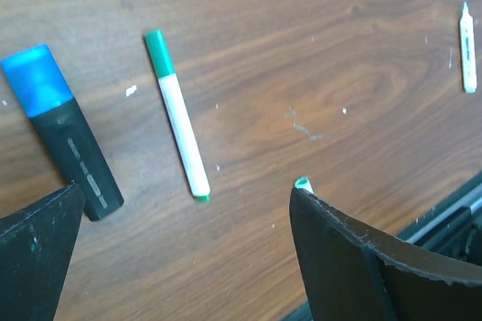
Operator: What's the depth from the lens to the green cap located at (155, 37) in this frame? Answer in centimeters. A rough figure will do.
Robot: 23 cm
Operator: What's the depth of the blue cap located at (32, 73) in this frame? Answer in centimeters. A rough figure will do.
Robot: 19 cm
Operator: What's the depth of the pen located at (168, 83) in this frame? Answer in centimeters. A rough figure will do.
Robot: 24 cm
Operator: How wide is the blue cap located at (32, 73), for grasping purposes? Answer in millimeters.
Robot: 25 mm
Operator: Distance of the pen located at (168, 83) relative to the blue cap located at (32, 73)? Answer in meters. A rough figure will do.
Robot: 0.08 m
